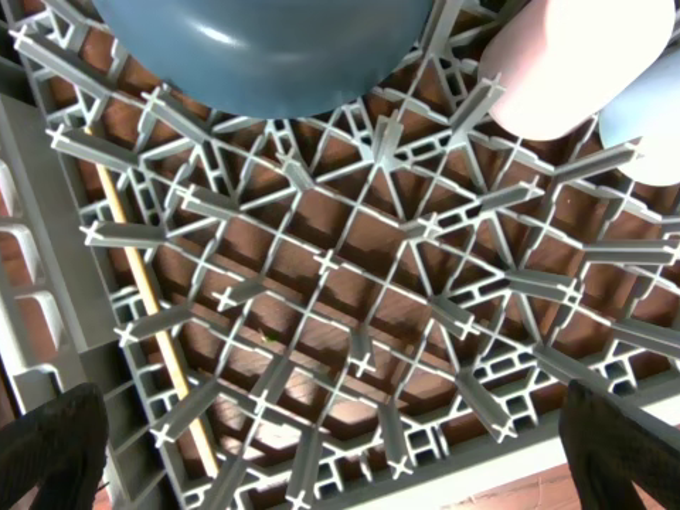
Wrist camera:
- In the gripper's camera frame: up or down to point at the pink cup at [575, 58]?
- up
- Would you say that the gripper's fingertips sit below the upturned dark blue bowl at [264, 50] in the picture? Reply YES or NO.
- YES
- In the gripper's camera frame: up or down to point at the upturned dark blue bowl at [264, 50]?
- up
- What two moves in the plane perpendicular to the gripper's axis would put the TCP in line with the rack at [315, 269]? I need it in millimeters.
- left 16 mm, then down 70 mm
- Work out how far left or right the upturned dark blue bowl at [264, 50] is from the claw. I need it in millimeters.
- left 36 mm
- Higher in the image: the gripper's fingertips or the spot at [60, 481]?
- the gripper's fingertips
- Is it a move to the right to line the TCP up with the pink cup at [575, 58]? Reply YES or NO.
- YES
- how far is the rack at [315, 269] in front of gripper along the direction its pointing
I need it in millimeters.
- 210 mm
